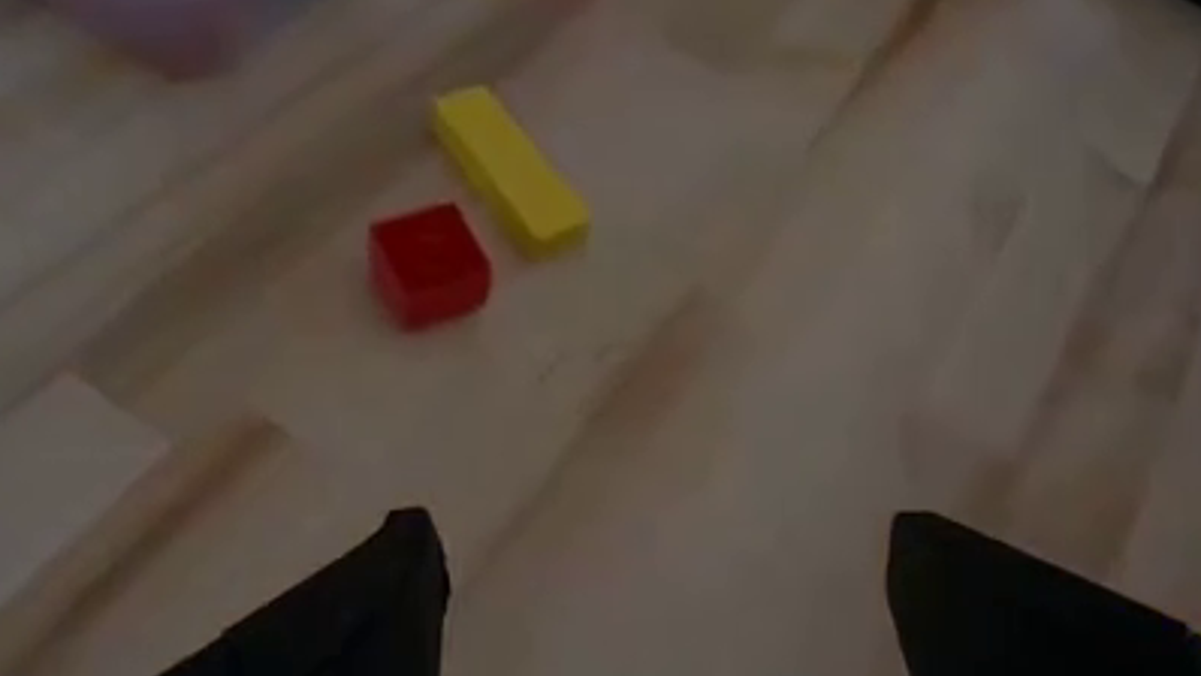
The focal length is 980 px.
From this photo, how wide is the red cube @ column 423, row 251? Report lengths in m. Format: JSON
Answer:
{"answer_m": 0.036}
